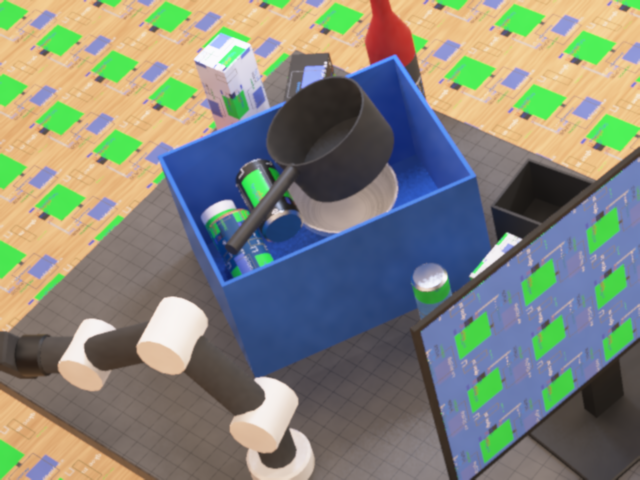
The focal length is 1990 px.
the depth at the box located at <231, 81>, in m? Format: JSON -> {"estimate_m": 3.17}
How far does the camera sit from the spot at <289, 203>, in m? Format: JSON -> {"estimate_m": 2.95}
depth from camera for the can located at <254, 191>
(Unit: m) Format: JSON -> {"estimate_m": 2.98}
